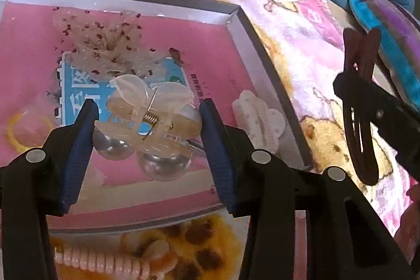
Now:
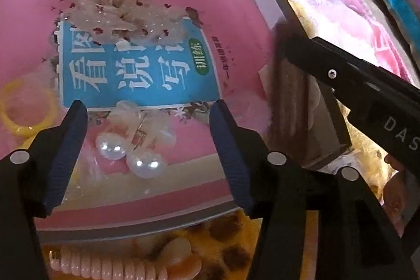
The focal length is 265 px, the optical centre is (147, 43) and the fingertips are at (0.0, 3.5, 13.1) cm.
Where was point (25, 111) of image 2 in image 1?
[35, 134]
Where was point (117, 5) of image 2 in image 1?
[111, 48]
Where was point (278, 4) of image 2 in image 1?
[253, 43]
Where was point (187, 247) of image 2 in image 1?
[166, 247]
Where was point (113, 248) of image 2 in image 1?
[106, 246]
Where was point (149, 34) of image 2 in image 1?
[136, 74]
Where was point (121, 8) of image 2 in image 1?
[113, 51]
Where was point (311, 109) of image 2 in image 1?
[277, 137]
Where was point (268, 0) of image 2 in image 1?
[244, 40]
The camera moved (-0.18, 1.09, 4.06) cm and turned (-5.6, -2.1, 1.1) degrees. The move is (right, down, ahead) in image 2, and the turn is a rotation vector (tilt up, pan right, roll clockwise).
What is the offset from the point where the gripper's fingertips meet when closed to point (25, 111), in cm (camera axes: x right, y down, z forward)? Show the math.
Same point in image 1: (35, 134)
Lens distortion: large, but it mostly cancels out here
Without the rotation = (35, 134) rotated by (5.6, 2.1, -1.1) degrees = (51, 107)
Parallax in x = 51 - 25 = 26 px
Pixels from centre = 51 - 147 = -96 px
Depth = (focal length * move right - pixels from centre * move ahead) / parallax = (265 * (-0.18) - (-96) * 4.06) / 26 = (-47.7 - (-389.76)) / 26 = 342.06 / 26 = 13.2 cm
Right of the camera ~ -6.7 cm
Down from the camera ~ 3.8 cm
From the fingertips = (right, down, depth) - fingertips = (-6.7, 3.8, 13.2) - (0.0, 3.5, 13.1) = (-6.7, 0.3, 0.1) cm
Would the fingertips close on that exact spot? no
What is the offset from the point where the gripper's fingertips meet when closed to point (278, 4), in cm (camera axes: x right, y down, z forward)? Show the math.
Same point in image 1: (253, 43)
Lens distortion: too large to triangulate
Estimated depth ~ 26.5 cm
Right of the camera ~ 14.5 cm
Down from the camera ~ -4.3 cm
From the fingertips = (right, down, depth) - fingertips = (14.5, -4.3, 26.5) - (0.0, 3.5, 13.1) = (14.5, -7.8, 13.4) cm
Would the fingertips close on that exact spot? no
